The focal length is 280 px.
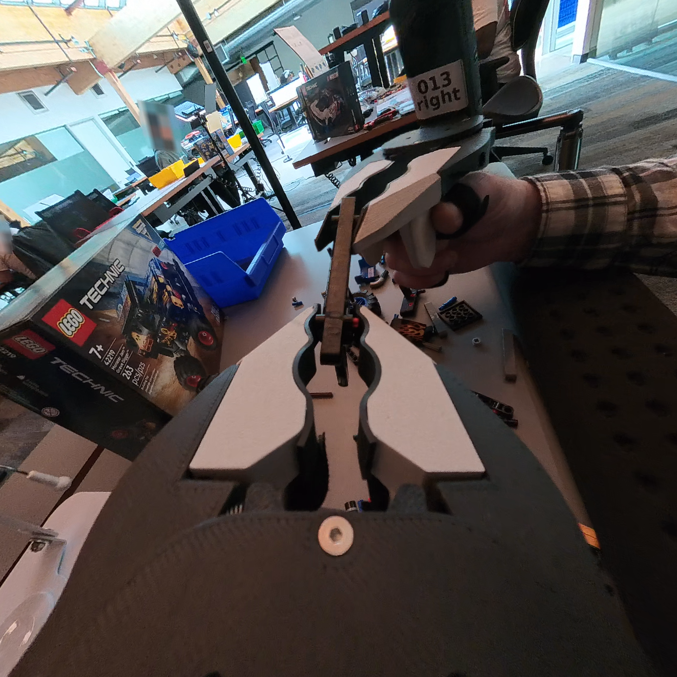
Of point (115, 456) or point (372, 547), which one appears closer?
point (372, 547)

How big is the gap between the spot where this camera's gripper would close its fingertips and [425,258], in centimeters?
7.7

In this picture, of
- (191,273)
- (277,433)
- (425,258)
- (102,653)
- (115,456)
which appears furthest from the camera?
(191,273)

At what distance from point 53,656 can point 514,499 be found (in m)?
0.079

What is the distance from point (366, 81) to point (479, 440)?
357.8 centimetres

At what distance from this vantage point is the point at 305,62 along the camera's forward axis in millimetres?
1605

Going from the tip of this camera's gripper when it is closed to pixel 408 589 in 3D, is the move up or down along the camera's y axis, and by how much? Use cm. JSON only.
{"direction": "down", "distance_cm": 5.4}

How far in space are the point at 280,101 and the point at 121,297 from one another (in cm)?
622.2

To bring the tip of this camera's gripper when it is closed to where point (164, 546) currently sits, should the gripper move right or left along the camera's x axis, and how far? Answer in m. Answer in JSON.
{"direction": "left", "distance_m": 0.030}

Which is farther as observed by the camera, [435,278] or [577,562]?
[435,278]

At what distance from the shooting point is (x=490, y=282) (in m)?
0.318

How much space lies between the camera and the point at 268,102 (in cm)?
484.5

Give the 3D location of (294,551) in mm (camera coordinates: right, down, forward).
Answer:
(-7, 35, 47)

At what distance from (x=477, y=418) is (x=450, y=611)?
0.145 feet

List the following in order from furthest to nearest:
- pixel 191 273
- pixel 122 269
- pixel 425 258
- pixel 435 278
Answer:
pixel 191 273 > pixel 122 269 > pixel 435 278 > pixel 425 258

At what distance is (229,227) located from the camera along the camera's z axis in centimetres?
61.2

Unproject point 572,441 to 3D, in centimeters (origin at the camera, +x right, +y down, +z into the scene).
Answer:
(14.6, 6.5, 17.7)

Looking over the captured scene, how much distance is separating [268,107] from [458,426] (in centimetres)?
644.1

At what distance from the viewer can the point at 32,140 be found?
4.768 meters

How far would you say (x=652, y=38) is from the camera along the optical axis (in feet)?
8.385

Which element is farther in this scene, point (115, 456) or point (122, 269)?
point (115, 456)

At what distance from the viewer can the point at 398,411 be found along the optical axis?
3.05 inches

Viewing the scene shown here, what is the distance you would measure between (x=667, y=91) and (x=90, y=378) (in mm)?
3293

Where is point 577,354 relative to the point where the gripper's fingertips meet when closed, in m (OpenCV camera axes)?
(0.173, 0.027, 0.054)

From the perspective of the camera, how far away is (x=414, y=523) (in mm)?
51

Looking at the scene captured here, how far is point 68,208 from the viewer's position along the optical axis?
2397 millimetres

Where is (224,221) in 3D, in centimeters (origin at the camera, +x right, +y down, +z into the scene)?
(-24.3, -24.9, 60.5)
